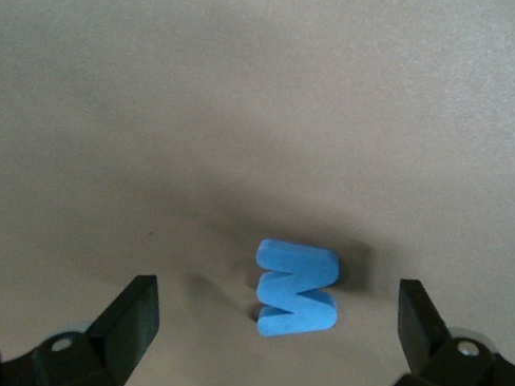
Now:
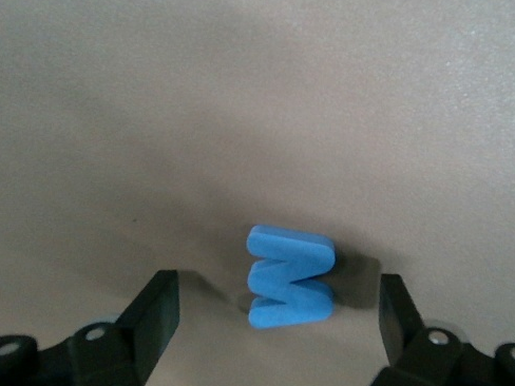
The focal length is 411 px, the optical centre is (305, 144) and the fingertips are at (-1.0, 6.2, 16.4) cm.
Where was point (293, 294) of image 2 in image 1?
[299, 304]
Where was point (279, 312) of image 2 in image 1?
[286, 321]
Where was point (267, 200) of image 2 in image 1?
[271, 200]
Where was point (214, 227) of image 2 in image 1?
[217, 228]
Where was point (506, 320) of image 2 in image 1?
[510, 316]
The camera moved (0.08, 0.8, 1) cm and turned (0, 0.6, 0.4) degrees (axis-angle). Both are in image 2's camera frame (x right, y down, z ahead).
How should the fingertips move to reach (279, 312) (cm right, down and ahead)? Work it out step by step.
Same point in image 1: (286, 321)
Lens distortion: small
Without the rotation = (286, 321) rotated by (0, -0.6, -0.4) degrees = (283, 321)
Parallax in y = 321 − 312 = 9 px, too small to triangulate
Estimated depth ≈ 14.4 cm
Right of the camera = (x − centre x) × depth / focal length = (279 − 305) × 14.4 / 411 = -0.9 cm
Down from the camera = (y − centre y) × depth / focal length = (312 − 144) × 14.4 / 411 = 5.9 cm
Offset = (right, down, depth) − fingertips = (-0.9, 5.9, 14.4) − (-1.0, 6.2, 16.4) = (0.1, -0.3, -2.0) cm
Would closing now pinch that exact spot? yes
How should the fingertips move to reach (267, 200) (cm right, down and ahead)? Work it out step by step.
Same point in image 1: (271, 200)
Lens distortion: small
Without the rotation = (271, 200) rotated by (0, -0.6, -0.4) degrees = (267, 200)
Parallax in x = 267 − 267 = 0 px, too small to triangulate
Estimated depth ≈ 14.7 cm
Right of the camera = (x − centre x) × depth / focal length = (267 − 305) × 14.7 / 411 = -1.4 cm
Down from the camera = (y − centre y) × depth / focal length = (200 − 144) × 14.7 / 411 = 2.0 cm
Offset = (right, down, depth) − fingertips = (-1.4, 2.0, 14.7) − (-1.0, 6.2, 16.4) = (-0.4, -4.2, -1.7) cm
Would closing now pinch that exact spot? no
